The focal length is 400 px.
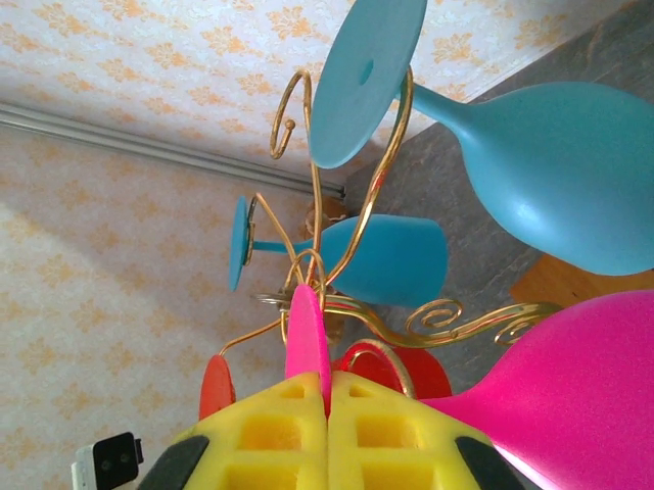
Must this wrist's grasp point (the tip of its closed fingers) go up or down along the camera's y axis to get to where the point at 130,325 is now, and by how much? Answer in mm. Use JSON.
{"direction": "down", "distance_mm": 119}

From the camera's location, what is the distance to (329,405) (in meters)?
0.074

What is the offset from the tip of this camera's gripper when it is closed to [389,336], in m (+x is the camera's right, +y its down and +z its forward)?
(0.037, 0.025, 0.160)

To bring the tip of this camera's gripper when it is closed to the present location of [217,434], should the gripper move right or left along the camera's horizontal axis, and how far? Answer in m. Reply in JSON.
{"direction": "left", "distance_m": 0.019}

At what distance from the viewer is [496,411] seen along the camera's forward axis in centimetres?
11.9

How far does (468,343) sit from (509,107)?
415mm

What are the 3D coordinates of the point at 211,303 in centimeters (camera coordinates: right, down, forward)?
(-24.3, 12.5, 80.6)

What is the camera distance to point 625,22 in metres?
0.401

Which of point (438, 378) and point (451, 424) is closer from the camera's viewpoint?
point (451, 424)

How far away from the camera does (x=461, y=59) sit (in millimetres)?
504

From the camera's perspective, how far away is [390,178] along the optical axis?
747mm

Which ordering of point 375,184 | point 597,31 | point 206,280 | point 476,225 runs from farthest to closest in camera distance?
1. point 206,280
2. point 476,225
3. point 597,31
4. point 375,184

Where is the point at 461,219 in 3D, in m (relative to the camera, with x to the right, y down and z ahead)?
(0.184, -0.031, 0.563)

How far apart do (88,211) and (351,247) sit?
728mm

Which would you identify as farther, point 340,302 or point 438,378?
point 438,378

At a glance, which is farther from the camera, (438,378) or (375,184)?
(438,378)

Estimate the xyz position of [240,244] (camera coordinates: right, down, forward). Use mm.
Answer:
(-65, 2, 286)

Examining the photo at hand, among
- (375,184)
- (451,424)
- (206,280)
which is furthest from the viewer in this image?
(206,280)

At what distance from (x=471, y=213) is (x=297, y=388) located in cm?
51.3

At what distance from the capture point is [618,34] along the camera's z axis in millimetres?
404

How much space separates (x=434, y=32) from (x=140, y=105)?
486mm

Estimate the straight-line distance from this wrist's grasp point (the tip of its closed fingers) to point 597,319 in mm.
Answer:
87

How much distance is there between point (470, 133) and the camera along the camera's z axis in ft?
0.531

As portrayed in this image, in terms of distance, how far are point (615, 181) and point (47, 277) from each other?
2.653 feet

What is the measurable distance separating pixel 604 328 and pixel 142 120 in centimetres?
77.2

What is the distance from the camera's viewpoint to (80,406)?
678mm

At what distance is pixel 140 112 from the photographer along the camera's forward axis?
689 millimetres
